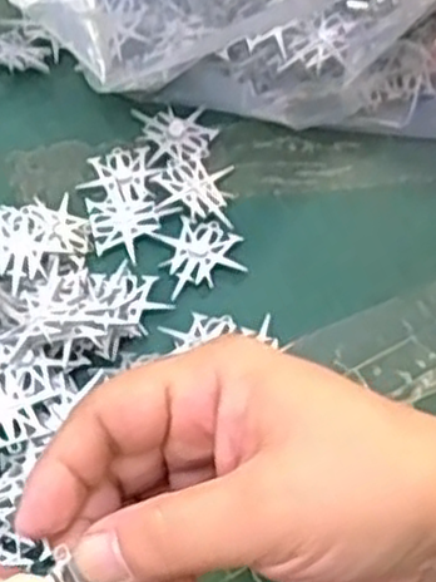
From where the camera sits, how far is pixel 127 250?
0.381 metres

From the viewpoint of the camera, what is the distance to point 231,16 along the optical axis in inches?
16.10

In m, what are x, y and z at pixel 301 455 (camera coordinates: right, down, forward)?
(0.021, 0.041, 0.222)

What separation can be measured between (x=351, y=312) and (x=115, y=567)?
0.578ft

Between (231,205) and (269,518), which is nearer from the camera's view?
(269,518)

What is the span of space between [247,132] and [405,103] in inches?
2.75

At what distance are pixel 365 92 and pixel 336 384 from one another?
22.2cm

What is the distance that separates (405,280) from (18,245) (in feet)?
0.521

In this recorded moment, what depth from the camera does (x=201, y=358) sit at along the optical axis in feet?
0.796

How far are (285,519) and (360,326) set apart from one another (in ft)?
0.539

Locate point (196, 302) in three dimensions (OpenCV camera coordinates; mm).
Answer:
(-9, 5, 372)

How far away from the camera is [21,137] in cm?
41.8

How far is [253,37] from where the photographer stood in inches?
16.06

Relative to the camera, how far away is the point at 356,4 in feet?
1.332

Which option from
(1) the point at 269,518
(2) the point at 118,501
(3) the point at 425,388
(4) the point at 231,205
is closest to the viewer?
(1) the point at 269,518

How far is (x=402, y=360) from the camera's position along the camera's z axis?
36.1 cm

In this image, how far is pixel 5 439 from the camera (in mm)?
321

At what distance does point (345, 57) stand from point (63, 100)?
0.128 meters

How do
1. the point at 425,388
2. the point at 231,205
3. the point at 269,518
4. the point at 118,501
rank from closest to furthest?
the point at 269,518 → the point at 118,501 → the point at 425,388 → the point at 231,205

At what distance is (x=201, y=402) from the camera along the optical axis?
0.781ft

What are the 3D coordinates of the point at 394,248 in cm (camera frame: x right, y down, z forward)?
(7.3, -1.7, 39.0)

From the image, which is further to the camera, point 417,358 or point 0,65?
point 0,65

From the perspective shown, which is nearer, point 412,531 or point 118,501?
point 412,531
